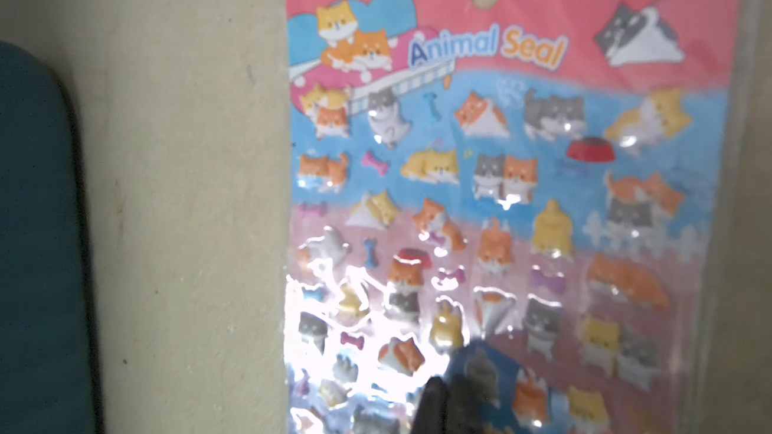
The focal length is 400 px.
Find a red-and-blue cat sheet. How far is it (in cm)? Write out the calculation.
Location: (510, 137)
Opposite edges: (293, 205), (714, 203)
Size in pixels = √((714 - 293)² + (205 - 203)²) = 421 px
Real size ≈ 9.7 cm
Depth = focal length · real size / size in pixels = 400 · 9.7 / 421 = 9.2 cm
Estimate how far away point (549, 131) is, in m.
0.082
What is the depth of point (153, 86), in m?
0.145
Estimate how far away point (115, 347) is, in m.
0.164
